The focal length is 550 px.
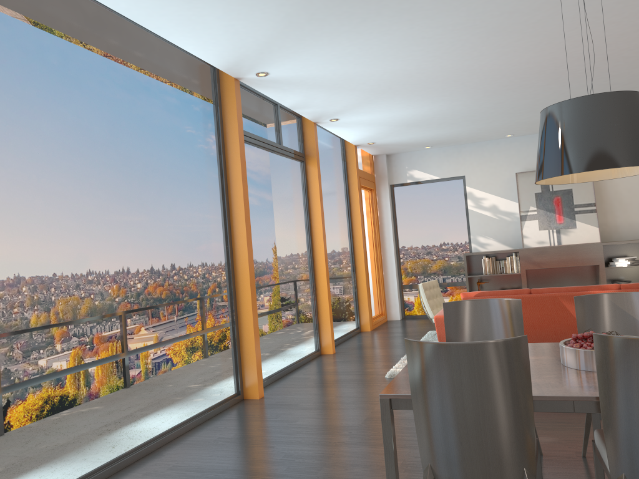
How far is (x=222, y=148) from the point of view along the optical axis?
543 cm

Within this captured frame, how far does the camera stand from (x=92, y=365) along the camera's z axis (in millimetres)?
3615

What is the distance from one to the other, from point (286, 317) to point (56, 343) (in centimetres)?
346

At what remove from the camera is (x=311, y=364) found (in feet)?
22.4

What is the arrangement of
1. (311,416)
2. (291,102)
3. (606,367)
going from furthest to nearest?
(291,102)
(311,416)
(606,367)

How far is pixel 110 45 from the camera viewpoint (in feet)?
13.3

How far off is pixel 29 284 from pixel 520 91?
232 inches

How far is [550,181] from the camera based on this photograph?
290cm

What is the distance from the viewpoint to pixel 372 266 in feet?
33.4

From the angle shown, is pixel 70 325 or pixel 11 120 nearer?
pixel 11 120

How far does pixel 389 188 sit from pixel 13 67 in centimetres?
798

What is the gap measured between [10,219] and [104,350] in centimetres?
109

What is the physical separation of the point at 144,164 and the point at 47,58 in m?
1.06

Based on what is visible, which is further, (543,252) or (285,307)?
(543,252)

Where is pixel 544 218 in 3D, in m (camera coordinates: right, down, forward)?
(3.82, -0.27, 9.40)

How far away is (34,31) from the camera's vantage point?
3.42 metres

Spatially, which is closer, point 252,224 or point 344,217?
point 252,224

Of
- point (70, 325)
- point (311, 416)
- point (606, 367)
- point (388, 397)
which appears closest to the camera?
point (606, 367)

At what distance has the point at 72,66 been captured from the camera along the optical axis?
3695 millimetres

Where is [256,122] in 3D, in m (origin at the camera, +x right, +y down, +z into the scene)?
(-0.71, -1.28, 6.29)

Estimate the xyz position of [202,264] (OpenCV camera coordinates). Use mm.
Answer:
(-1050, 270, 4965)

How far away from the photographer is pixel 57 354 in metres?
3.36

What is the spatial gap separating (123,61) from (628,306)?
385cm
